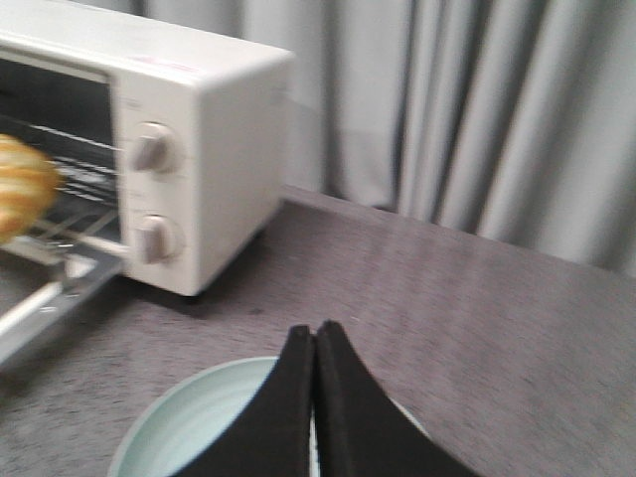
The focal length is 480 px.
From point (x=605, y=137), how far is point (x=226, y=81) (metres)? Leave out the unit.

0.480

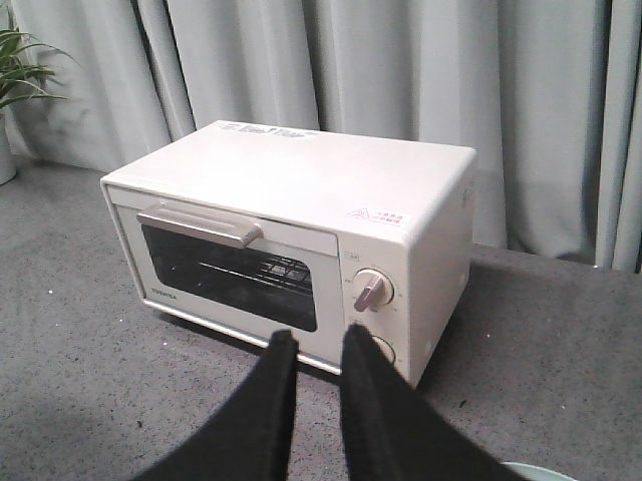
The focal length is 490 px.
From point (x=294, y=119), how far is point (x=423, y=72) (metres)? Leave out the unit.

0.221

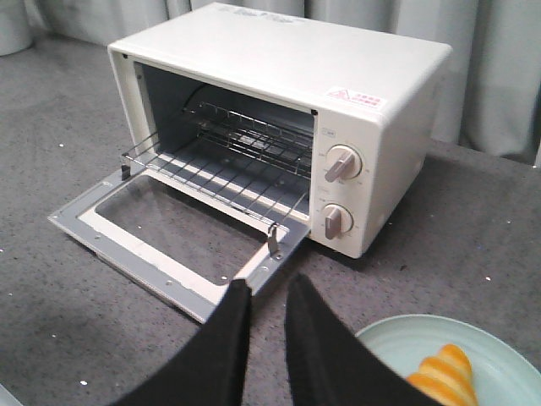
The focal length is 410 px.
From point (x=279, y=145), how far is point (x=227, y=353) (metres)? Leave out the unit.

0.551

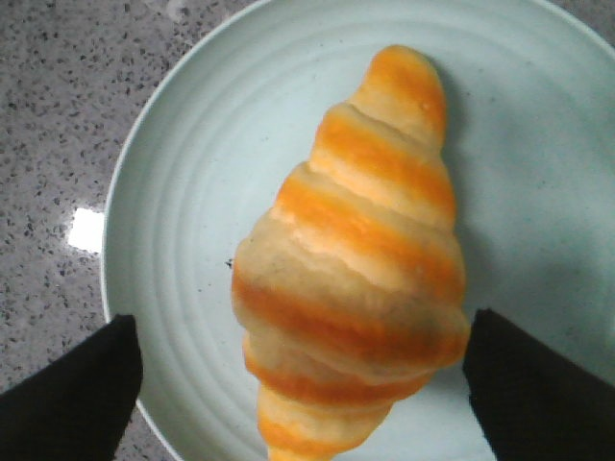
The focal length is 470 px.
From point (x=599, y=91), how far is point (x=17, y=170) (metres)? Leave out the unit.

0.227

